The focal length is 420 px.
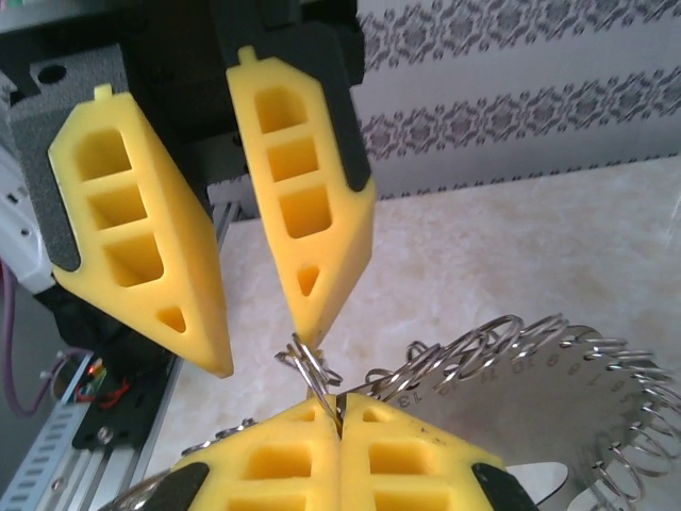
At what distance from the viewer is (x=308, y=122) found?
0.092 metres

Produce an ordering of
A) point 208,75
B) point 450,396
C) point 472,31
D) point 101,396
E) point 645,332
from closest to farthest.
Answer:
point 208,75, point 450,396, point 645,332, point 101,396, point 472,31

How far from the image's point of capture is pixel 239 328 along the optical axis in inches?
18.68

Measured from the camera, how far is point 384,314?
0.453 metres

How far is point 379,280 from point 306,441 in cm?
42.8

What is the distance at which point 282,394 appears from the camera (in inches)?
15.65

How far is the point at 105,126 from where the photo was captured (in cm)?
8.8

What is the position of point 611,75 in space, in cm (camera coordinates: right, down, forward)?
(37.5, -25.6, 57.3)

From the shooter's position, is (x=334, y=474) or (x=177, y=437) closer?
(x=334, y=474)

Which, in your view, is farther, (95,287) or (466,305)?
(466,305)

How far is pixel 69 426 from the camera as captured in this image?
0.409m

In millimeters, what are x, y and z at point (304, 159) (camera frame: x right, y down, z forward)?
(-8, -23, 95)

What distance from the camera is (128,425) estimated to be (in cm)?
39.0

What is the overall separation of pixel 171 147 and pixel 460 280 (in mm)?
404

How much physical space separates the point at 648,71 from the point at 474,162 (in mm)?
254

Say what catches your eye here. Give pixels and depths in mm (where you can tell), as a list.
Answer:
- worktop [553, 245]: 488 mm
- keyring [311, 364]

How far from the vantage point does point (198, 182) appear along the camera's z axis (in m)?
0.140

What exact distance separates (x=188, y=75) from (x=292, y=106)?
0.124 feet
